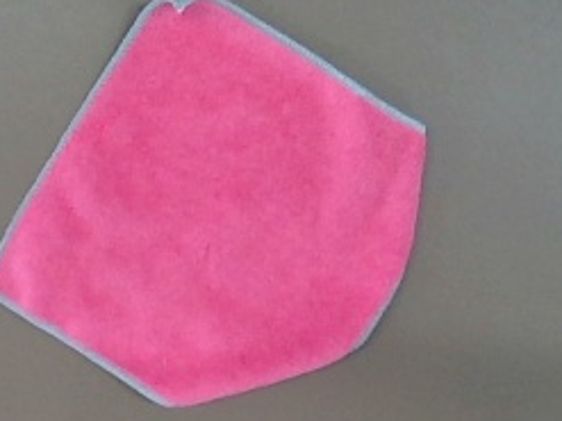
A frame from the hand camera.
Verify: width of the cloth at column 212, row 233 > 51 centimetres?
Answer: No
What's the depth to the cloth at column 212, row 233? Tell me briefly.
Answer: About 57.5 centimetres from the camera.
